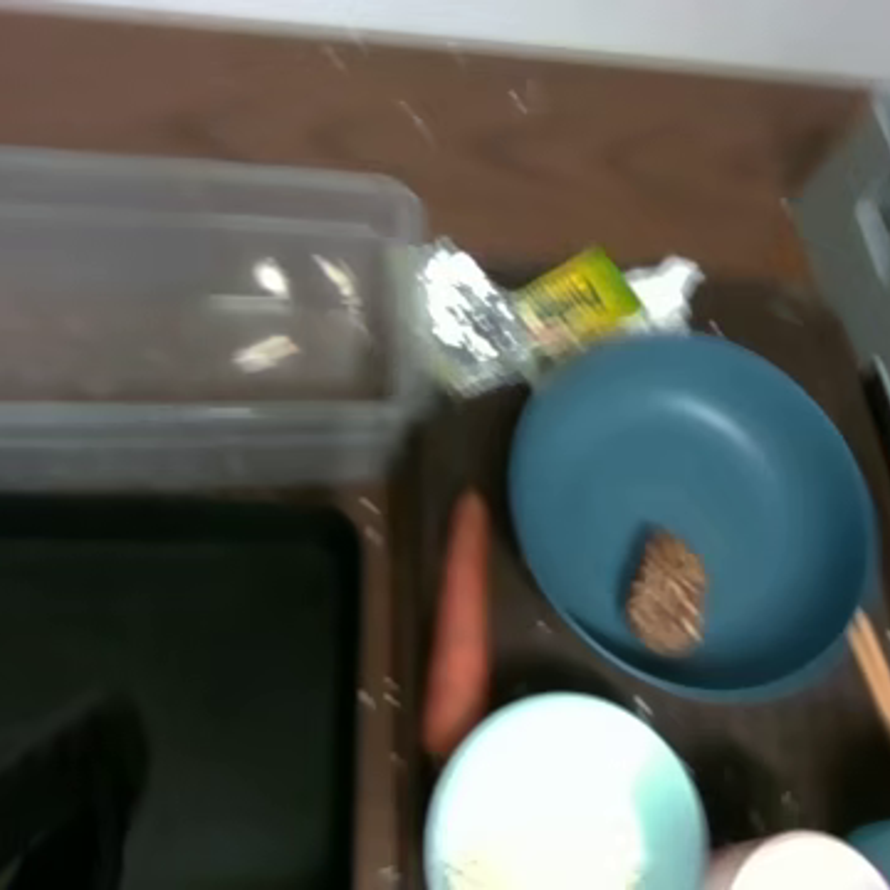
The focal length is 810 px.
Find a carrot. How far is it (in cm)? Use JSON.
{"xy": [458, 666], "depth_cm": 37.5}
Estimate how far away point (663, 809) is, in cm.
36.0
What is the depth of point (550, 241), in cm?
53.4
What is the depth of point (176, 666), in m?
0.369
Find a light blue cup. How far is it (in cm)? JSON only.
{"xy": [567, 789], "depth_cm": 36.8}
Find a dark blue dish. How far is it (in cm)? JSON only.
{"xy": [678, 441], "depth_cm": 47.7}
